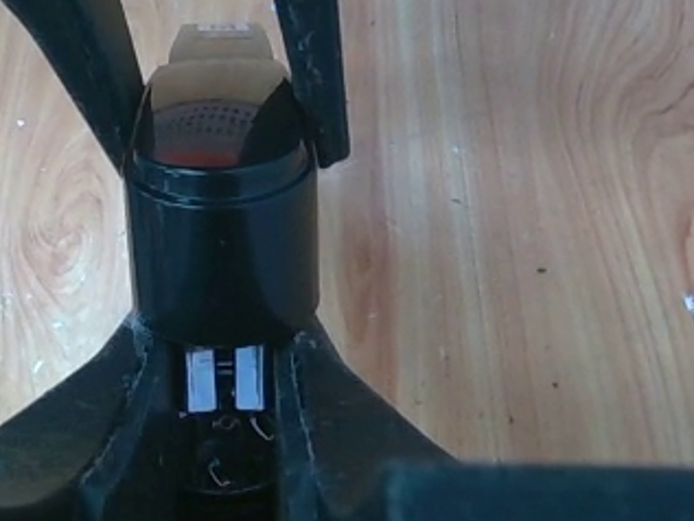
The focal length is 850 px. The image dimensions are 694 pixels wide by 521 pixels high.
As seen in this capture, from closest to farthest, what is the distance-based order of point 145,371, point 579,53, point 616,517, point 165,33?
point 616,517, point 145,371, point 579,53, point 165,33

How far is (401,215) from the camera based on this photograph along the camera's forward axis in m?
0.26

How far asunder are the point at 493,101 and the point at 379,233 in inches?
2.18

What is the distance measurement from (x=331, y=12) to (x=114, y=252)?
0.17 metres

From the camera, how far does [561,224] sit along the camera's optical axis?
248 mm

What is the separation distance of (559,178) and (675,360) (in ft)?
0.20

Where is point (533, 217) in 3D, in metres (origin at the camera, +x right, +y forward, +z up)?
(0.053, 0.251, 0.013)

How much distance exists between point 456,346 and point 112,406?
158 millimetres

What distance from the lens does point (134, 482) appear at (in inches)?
3.09

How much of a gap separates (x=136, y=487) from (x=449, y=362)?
0.547 ft

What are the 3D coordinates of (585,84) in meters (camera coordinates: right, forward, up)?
(0.072, 0.264, 0.054)

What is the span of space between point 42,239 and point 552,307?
6.52 inches

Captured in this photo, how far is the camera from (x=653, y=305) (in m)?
0.23

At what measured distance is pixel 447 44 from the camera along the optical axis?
0.28 meters

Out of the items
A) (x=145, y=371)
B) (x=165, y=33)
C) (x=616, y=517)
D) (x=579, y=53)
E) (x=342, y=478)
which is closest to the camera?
(x=616, y=517)

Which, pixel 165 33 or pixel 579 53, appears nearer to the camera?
pixel 579 53

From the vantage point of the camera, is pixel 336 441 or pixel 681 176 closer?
pixel 336 441

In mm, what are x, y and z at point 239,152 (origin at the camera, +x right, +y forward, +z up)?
(-14, 110, 14)

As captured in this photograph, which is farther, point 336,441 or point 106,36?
point 106,36

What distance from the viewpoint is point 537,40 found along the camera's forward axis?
0.895ft

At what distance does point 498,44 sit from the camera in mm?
275

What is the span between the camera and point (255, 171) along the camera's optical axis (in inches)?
4.28

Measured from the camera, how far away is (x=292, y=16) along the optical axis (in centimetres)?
12.2
